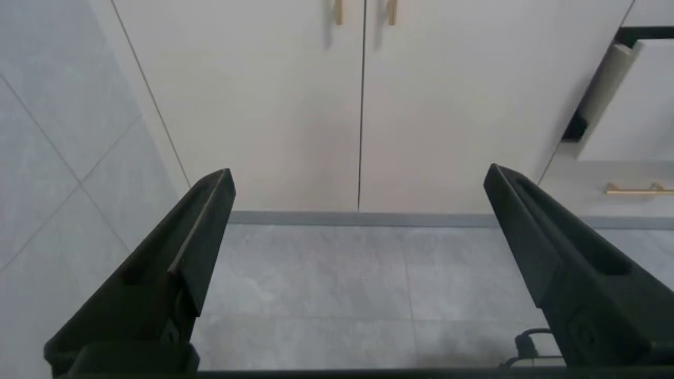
what is distance between pixel (103, 155) and the cabinet doors seen at (369, 95)
Give it in mm. No need to be exact.
=> They're about 457 mm apart.
What's the depth to pixel (191, 155) (mm)? No need to be exact.
=> Roughly 724 mm.
Find the depth of the cabinet doors seen at (369, 95). Give it in mm. No need to be exact.
=> Somewhere near 606 mm.
Identify the one closer to the camera: pixel (103, 155) or pixel (256, 126).
=> Should be pixel (103, 155).
What's the as-the-crow-flies distance from pixel (461, 101) to pixel (150, 66) (mm)? No need to be exact.
=> They're about 546 mm apart.
